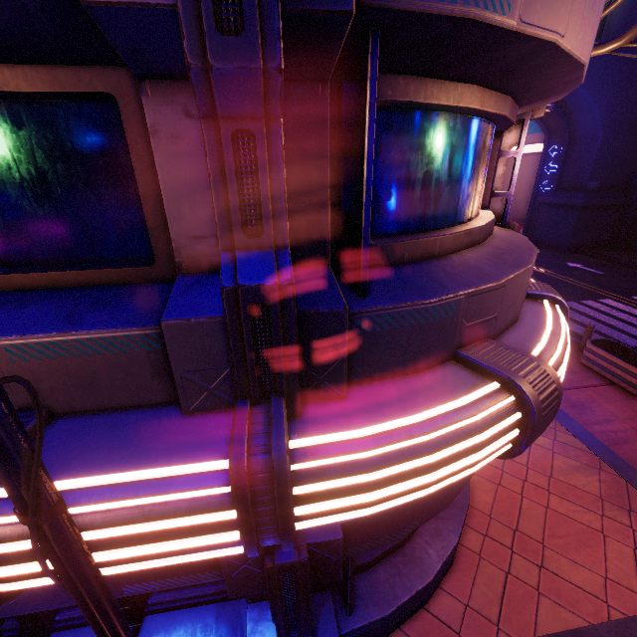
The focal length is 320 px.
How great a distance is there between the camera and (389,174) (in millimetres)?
2799

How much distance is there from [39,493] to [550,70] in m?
4.24

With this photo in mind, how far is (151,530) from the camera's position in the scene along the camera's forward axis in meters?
1.74

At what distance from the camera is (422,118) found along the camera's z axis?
2711mm

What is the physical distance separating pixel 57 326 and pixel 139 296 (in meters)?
0.53

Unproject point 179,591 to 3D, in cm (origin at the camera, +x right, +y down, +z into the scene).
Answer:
(-196, 385, 449)

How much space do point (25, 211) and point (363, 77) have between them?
8.44ft

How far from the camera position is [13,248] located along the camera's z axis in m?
2.46

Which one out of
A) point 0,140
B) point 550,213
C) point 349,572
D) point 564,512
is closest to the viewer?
point 0,140

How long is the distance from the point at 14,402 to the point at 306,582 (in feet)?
9.71

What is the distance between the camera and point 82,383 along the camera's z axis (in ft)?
7.31

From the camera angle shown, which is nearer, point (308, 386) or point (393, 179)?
point (308, 386)

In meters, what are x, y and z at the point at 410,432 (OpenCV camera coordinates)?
(0.62, 0.76, 2.14)

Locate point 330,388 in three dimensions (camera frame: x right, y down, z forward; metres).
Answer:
(0.09, 0.52, 2.37)

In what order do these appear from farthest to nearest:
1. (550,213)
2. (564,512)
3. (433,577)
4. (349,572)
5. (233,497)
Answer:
(550,213), (564,512), (433,577), (349,572), (233,497)

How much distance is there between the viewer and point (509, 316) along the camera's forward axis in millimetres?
3312

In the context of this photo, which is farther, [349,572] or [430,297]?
[349,572]

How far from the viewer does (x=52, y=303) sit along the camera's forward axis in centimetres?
230

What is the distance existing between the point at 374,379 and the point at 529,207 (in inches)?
1404

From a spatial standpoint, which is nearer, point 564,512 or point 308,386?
point 308,386

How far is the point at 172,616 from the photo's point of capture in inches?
172

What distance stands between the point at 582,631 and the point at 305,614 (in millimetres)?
4550

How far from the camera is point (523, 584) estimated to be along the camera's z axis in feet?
17.3
